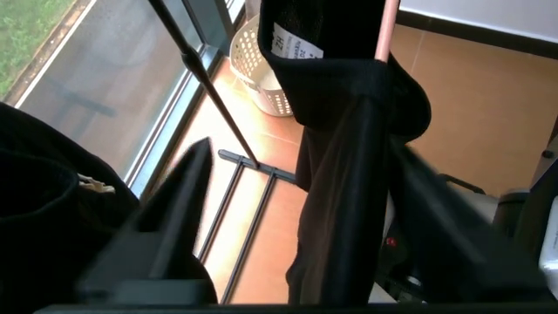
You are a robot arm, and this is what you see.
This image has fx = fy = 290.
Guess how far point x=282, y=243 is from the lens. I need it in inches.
Its depth is about 47.5 in.
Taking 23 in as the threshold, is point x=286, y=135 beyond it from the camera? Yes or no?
yes
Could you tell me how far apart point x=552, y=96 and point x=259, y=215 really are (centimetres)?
Approximately 143.9 cm.
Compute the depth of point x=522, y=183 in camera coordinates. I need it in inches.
I'd say 46.1 in.
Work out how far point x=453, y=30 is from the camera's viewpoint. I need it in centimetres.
143.4 cm or so.
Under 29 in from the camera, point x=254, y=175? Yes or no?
no
